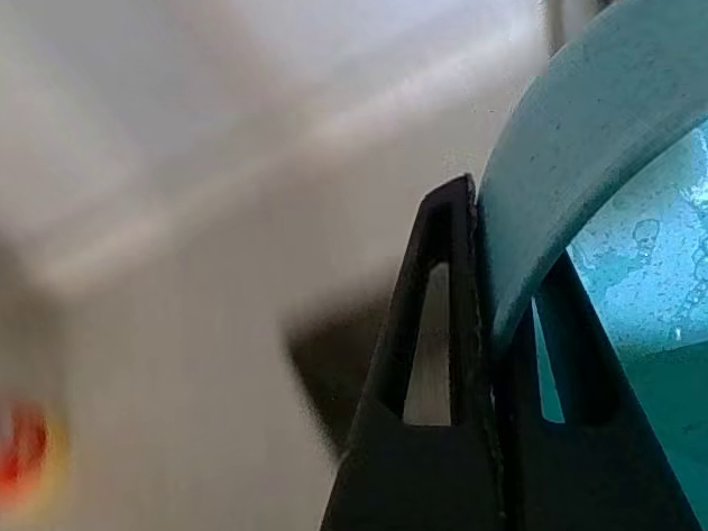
> Looking at this photo, what's the depth of the spot at pixel x=210, y=509?
[a] 83.8 centimetres
[b] 39.8 centimetres
[b]
> How far is the spot at pixel x=210, y=509 away from the spot at pixel x=49, y=346?
[a] 14.9 centimetres
[b] 22.6 centimetres
[a]
> The spot at pixel x=49, y=346 closer than 100 centimetres to the lens?
[a] Yes
[b] No
[a]
> how far apart the spot at pixel x=108, y=394 and the spot at pixel x=15, y=432
[a] 5.5 centimetres
[b] 3.5 centimetres
[a]
> Tell me how far into the scene the spot at pixel x=26, y=74 sits, measured from the camera.
[a] 62.4 centimetres
[b] 107.5 centimetres
[c] 185.2 centimetres
[d] 36.2 centimetres
[d]
> What depth would a depth sensor at the camera report for the spot at pixel x=15, y=432?
[a] 39.7 centimetres
[b] 18.4 centimetres
[a]
> how far between the spot at pixel x=80, y=183 and the spot at pixel x=26, y=74
[a] 8.6 centimetres
[b] 14.3 centimetres
[c] 23.7 centimetres
[d] 5.2 centimetres
[a]
